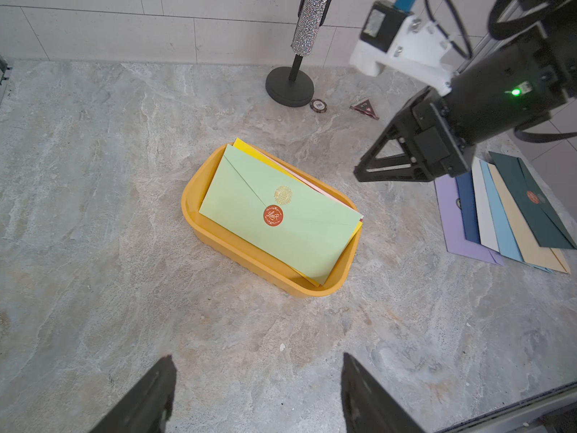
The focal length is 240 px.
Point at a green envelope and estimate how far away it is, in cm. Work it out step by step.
Position in the image: (303, 232)
Edges: (212, 179), (343, 249)
Size in pixels = √((343 − 212)² + (249 − 179)²) = 149 px
True size ≈ 21.1 cm
Depth = focal length × true size / size in pixels = 240 × 21.1 / 149 = 34.0 cm
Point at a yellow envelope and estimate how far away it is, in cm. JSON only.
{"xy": [532, 248], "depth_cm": 44.6}
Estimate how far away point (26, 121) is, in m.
0.401
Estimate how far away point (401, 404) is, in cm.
31.1
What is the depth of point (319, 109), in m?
0.516
